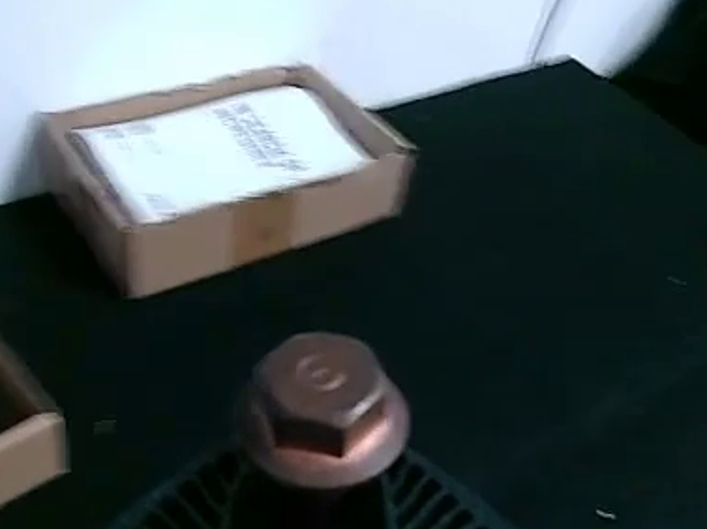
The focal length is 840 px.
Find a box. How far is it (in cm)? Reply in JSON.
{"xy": [154, 257], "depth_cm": 45.0}
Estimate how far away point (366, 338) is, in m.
0.473
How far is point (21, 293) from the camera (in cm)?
45.5
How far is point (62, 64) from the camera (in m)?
0.467
